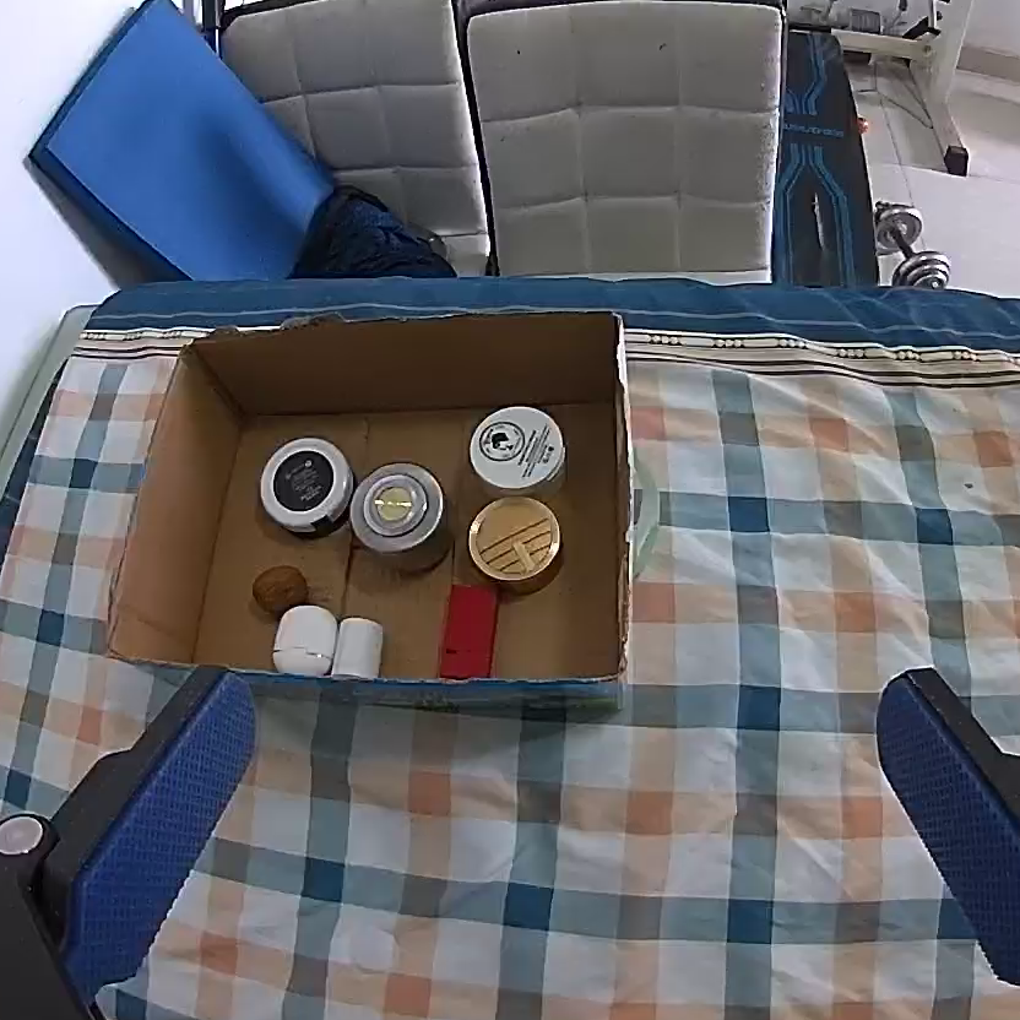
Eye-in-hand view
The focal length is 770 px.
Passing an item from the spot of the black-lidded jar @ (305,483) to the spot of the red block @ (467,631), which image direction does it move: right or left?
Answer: right
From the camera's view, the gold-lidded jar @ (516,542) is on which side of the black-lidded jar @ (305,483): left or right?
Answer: right
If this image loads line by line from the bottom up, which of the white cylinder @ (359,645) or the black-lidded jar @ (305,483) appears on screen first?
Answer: the white cylinder
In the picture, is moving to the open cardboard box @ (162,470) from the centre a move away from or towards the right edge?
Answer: away from
